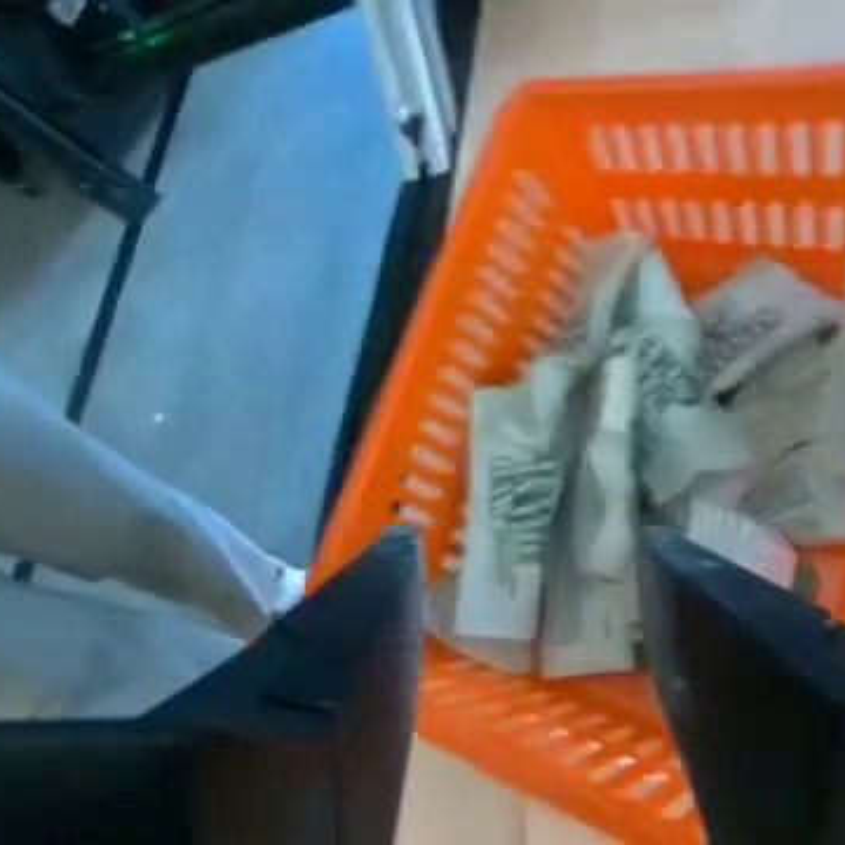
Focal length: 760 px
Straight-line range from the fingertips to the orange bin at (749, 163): 0.12 m.
